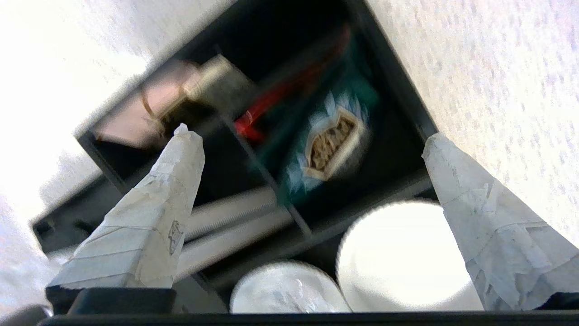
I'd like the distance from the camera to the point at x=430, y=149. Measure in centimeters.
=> Maybe 11.0 centimeters.
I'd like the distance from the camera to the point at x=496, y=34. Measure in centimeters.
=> Maybe 18.1 centimeters.
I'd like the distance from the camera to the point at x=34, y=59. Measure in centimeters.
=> Maybe 27.8 centimeters.
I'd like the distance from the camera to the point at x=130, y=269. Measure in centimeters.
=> Maybe 6.5 centimeters.
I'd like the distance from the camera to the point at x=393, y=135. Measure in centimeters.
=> Maybe 20.4 centimeters.
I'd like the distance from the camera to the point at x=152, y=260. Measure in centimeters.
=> Maybe 7.4 centimeters.
